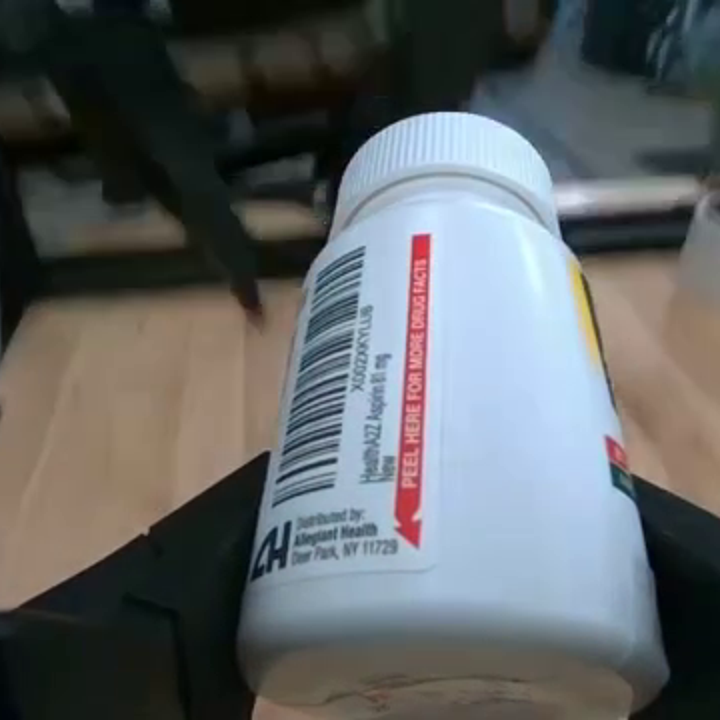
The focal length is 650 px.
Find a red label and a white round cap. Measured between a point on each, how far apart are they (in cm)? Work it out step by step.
Red label: at (421, 251), depth ≈ 9.0 cm
White round cap: at (443, 143), depth ≈ 10.8 cm
Offset across the image ≈ 2.2 cm
Depth offset = 10.8 − 9.0 = 1.8 cm
Straight-line distance = √(offset across the image² + depth offset²) = √(2.2² + 1.8²) = 2.8 cm
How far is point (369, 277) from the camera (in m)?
0.090
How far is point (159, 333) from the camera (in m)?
0.553
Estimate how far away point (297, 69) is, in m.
0.195
